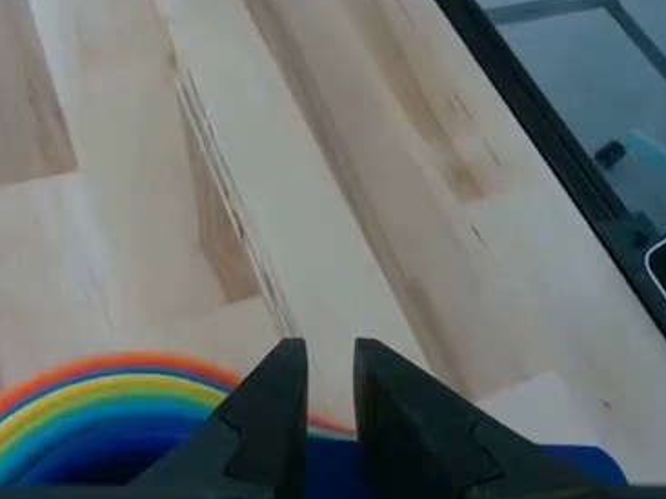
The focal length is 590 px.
**Identify whether the rainbow seen at column 113, row 405 is left or right of the gripper in the image.**
left

**Let me know the depth of the rainbow seen at column 113, row 405. Answer in millimetres. Number only.**
106

